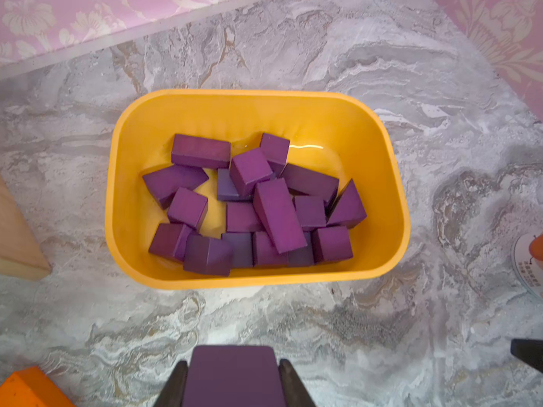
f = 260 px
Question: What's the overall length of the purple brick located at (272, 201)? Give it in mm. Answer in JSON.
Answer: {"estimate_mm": 63}

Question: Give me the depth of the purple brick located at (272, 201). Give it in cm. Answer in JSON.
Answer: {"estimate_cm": 23.8}

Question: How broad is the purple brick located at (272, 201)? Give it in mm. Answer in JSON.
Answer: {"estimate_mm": 33}

